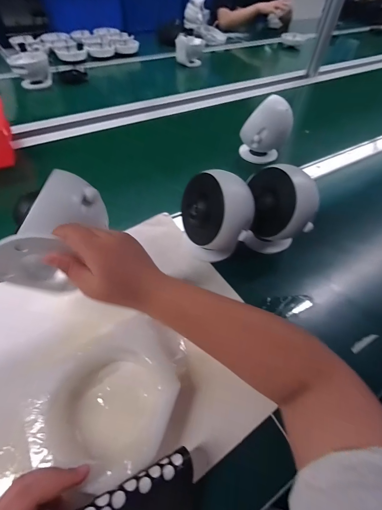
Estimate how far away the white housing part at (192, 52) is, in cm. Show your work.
Opposite edges: (189, 35), (189, 67)
Actual span ≈ 12.8 cm
Span in the image = 67 − 35 = 32 px
Focal length ≈ 250 px
Distance = focal length × actual span / span in the image = 250 × 12.8 / 32 = 100.0 cm
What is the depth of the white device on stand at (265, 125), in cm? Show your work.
Opposite edges: (283, 98), (248, 162)
Actual span ≈ 16.8 cm
Span in the image = √((283 − 248)² + (162 − 98)²) = 73 px
Distance = focal length × actual span / span in the image = 250 × 16.8 / 73 = 57.5 cm
